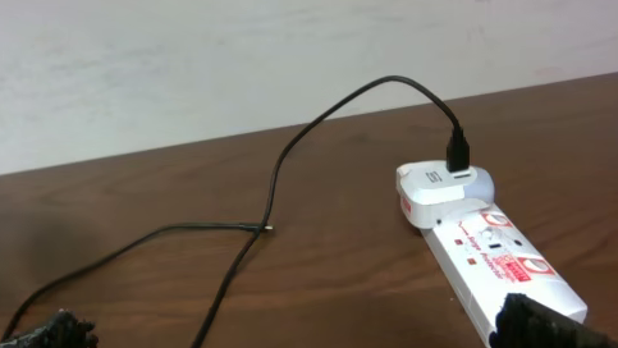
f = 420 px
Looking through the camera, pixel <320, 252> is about 14.4 in away.
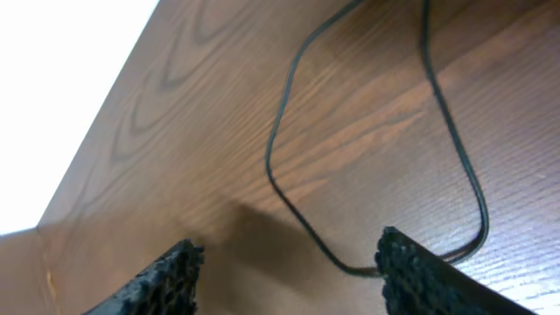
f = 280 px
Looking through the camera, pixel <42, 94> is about 17.2 in away.
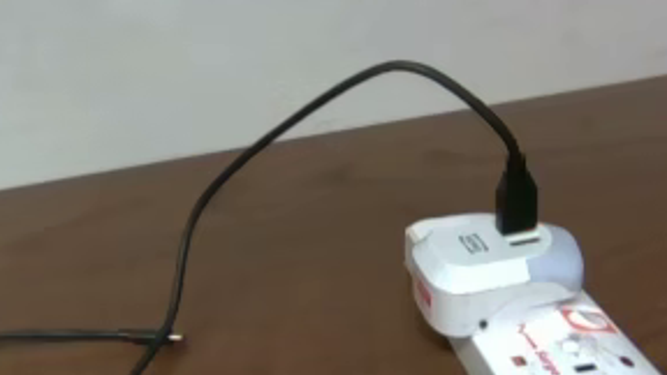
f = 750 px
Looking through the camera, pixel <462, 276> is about 13.5 in away.
